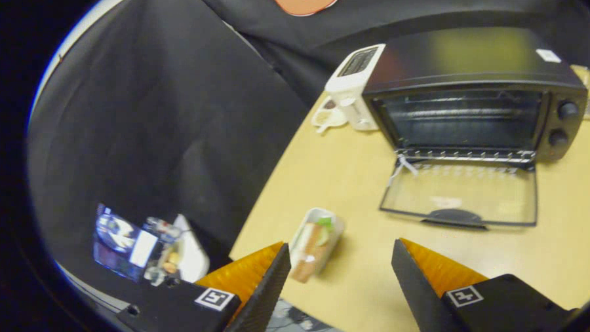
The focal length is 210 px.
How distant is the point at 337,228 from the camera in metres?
0.367

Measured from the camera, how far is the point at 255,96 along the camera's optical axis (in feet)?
3.044

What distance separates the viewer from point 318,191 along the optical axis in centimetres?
48.5

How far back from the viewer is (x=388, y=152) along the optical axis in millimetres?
440

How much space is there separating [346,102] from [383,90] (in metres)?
0.166

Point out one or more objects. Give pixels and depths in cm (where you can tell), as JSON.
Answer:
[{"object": "toaster oven", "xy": [474, 100]}, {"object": "pale wooden table", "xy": [572, 218]}, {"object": "wrapped sandwich", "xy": [313, 244], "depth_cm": 30.7}]

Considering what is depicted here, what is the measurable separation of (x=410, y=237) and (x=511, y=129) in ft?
0.916

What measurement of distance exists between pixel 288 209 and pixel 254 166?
1.919ft

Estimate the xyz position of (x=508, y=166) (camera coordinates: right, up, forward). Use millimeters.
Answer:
(356, 1, 230)

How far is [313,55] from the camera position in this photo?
2.443 ft

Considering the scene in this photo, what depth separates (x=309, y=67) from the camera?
0.812 meters

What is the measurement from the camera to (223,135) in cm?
93.5

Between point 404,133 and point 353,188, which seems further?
point 353,188

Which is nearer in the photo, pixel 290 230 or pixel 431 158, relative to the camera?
pixel 431 158

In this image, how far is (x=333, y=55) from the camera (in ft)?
2.303

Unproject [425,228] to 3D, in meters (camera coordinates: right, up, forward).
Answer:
(0.205, -0.117, 0.285)

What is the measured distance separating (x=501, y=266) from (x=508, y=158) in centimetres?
19.8

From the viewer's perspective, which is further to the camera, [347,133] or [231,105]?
[231,105]
